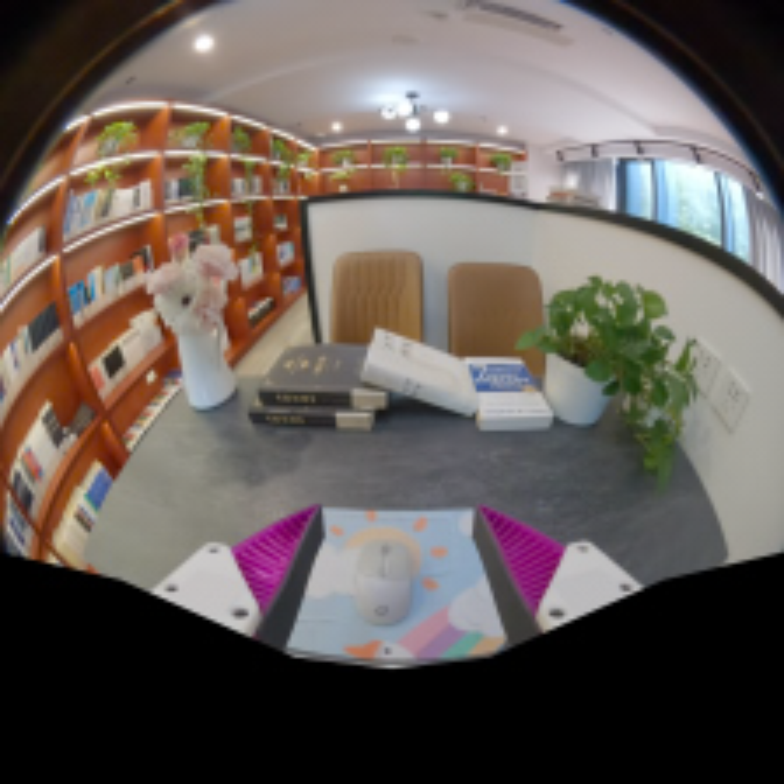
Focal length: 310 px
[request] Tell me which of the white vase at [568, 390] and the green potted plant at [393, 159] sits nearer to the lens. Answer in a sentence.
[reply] Between the white vase at [568, 390] and the green potted plant at [393, 159], the lens is nearest to the white vase.
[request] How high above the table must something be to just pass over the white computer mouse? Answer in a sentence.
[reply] Measured up from the table, the highest point of the white computer mouse is at 0.034 m.
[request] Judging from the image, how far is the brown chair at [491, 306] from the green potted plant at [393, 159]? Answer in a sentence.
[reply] In the real scene, the brown chair at [491, 306] and the green potted plant at [393, 159] are separated by 3.984 m, point to point.
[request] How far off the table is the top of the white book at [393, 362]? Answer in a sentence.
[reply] The top of the white book at [393, 362] is 0.108 m above the table.
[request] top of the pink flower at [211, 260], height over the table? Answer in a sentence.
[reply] Measured up from the table, the highest point of the pink flower at [211, 260] is at 0.331 m.
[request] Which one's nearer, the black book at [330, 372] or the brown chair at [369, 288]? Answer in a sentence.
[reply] Between the black book at [330, 372] and the brown chair at [369, 288], the one that comes first in depth is the black book.
